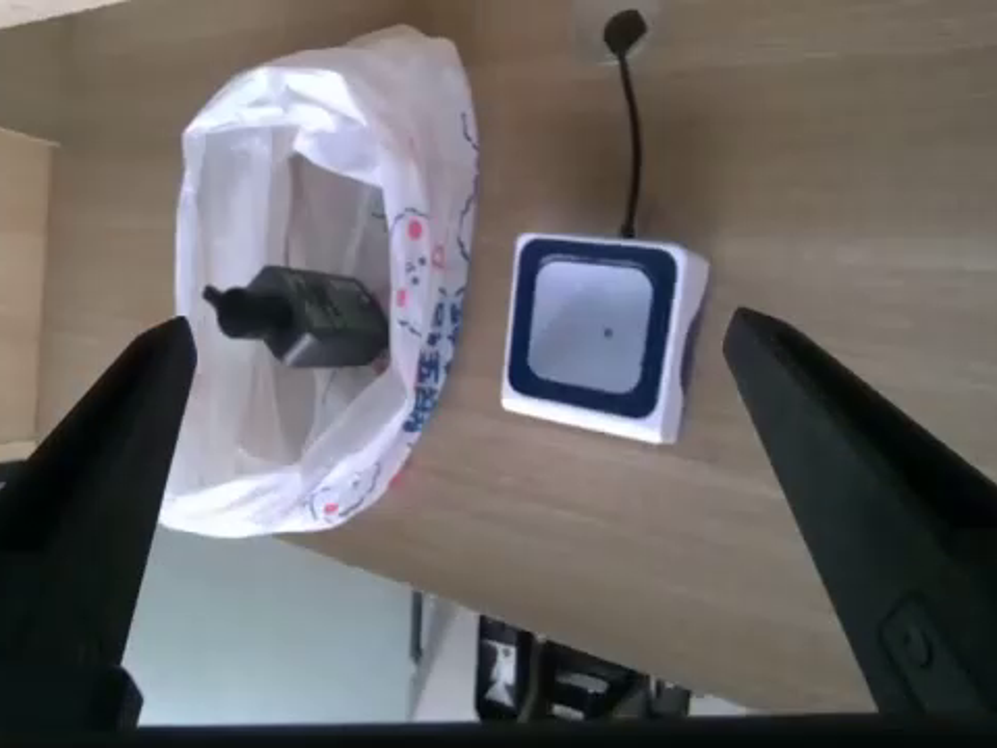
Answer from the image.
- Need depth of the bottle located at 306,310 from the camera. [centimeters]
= 43.3
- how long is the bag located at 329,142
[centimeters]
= 31.1
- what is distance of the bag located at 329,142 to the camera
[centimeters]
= 40.8
